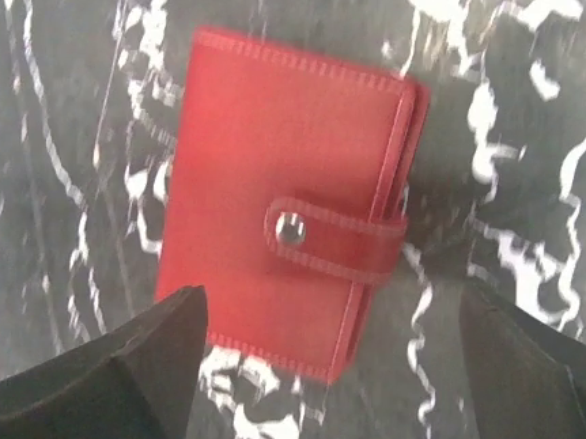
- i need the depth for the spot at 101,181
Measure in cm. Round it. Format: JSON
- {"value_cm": 23}
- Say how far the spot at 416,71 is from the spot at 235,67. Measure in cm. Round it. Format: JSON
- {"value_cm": 6}
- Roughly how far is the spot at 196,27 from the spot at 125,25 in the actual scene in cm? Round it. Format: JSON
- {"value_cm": 3}
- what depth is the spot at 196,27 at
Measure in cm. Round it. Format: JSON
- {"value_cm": 20}
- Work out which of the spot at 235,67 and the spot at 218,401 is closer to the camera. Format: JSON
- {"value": "spot at 235,67"}
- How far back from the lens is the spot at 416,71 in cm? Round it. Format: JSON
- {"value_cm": 18}
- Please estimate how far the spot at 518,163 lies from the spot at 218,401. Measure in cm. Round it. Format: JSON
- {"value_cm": 15}
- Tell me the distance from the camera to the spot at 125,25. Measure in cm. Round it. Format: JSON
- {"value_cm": 21}
